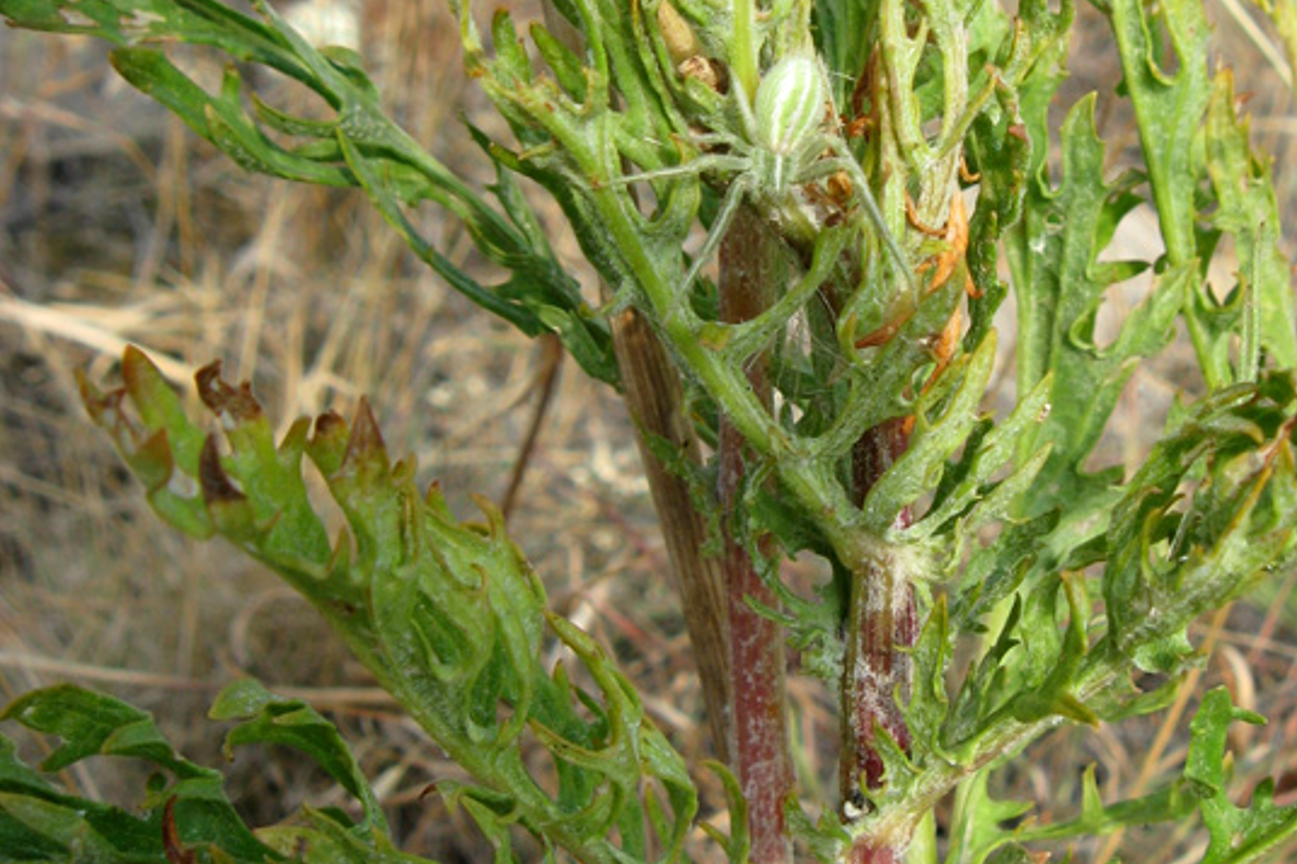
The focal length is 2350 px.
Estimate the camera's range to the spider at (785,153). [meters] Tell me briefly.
The spider at (785,153) appears at a camera distance of 0.150 m.
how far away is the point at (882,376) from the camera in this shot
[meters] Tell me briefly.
In this image, the depth of the point at (882,376) is roughly 0.157 m.
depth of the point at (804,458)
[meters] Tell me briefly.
The point at (804,458) lies at roughly 0.162 m from the camera.
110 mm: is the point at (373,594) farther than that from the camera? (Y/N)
Y
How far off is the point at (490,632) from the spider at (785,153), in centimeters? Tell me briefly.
Between the spider at (785,153) and the point at (490,632), the distance is 3.7 cm.
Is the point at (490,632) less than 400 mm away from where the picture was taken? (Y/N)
Y
